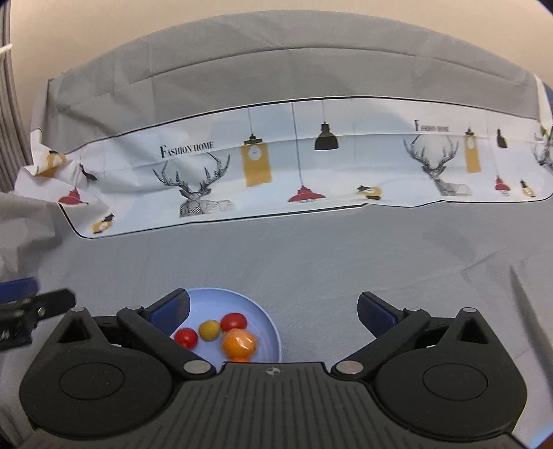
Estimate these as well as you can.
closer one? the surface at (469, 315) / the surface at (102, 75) The surface at (469, 315)
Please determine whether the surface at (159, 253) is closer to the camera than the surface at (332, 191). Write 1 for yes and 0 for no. 1
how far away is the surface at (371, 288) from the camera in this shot 0.355m
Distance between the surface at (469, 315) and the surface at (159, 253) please 0.473m
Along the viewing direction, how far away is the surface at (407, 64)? 0.491m
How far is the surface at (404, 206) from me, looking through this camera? 0.506m
